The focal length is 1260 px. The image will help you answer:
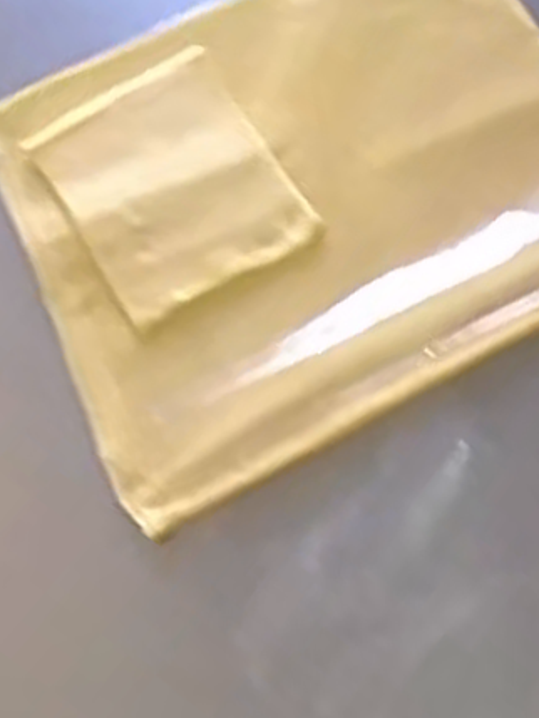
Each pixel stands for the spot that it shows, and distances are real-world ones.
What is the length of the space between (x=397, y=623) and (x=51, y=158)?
236mm

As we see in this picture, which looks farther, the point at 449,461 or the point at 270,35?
the point at 270,35

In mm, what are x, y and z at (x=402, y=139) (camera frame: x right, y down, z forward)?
(54, -90, 511)

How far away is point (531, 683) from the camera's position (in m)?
0.444

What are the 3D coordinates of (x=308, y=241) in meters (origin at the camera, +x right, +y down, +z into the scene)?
(0.016, -0.047, 0.502)

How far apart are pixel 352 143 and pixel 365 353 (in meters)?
0.091

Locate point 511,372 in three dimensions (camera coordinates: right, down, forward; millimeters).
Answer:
(93, 5, 477)

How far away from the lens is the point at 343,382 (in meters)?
0.483

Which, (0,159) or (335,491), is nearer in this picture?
(335,491)

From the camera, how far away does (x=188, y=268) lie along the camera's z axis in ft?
1.660

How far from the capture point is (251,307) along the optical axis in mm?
499

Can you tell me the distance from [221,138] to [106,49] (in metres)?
0.079

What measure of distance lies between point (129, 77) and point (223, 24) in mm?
46

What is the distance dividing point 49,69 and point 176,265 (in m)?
0.127

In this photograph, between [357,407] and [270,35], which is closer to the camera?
[357,407]

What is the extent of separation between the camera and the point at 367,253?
19.57 inches

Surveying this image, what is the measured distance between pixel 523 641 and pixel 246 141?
0.744 feet

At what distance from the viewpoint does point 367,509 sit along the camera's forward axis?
0.467 m

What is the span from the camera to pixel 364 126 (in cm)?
51.6

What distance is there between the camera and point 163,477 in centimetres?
48.2

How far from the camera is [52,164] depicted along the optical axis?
0.528m
